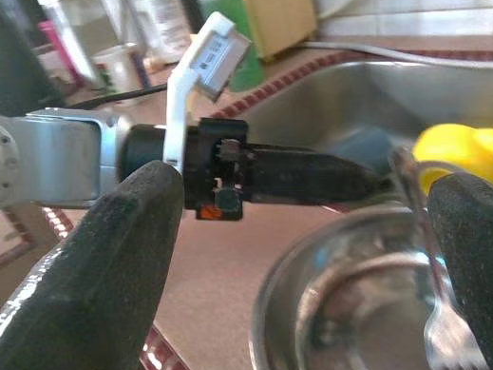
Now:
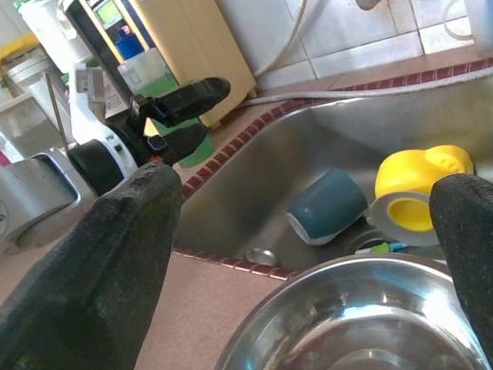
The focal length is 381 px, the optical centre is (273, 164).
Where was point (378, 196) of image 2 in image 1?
[416, 161]
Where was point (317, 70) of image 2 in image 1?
[383, 27]
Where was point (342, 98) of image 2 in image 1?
[400, 60]
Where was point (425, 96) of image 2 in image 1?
[486, 75]
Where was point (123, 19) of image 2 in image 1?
out of view
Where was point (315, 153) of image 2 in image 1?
[359, 108]
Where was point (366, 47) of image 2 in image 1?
[439, 13]
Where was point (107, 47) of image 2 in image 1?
out of view
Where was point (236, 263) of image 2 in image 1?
hidden
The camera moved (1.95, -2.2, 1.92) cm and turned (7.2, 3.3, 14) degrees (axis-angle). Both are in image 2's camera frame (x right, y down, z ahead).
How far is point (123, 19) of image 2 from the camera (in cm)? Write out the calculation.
Same point in image 1: out of view, so can't triangulate
Depth by eye ≈ 58.7 cm
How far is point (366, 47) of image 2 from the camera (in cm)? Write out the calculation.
Same point in image 1: (439, 13)
Lens distortion: small
Corrected for the turn = (439, 13) rotated by (-7.2, -3.3, -14) degrees = (374, 38)
Parallax in y = 38 − 47 = -9 px, too small to triangulate
Depth by eye ≈ 58.3 cm
